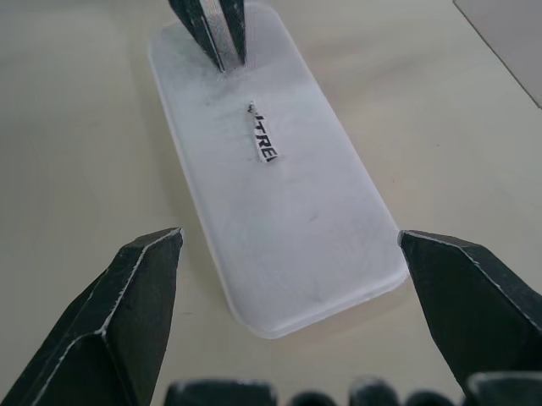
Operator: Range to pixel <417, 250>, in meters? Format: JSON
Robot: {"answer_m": 0.091}
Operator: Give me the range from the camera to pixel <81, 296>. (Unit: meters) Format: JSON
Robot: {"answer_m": 0.063}
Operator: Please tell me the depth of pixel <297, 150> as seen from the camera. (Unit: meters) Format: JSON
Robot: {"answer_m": 0.195}
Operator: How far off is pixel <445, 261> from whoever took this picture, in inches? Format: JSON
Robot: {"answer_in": 3.1}
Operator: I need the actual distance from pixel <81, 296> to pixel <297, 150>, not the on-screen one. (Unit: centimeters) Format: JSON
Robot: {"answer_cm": 15.0}
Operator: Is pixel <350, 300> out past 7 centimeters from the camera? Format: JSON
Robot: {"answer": true}
